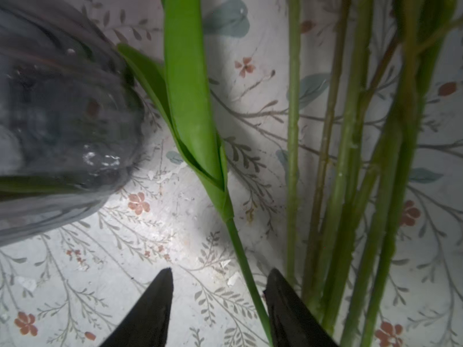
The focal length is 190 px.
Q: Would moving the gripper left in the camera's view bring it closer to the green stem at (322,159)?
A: no
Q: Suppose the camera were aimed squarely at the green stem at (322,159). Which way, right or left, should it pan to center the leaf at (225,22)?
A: left
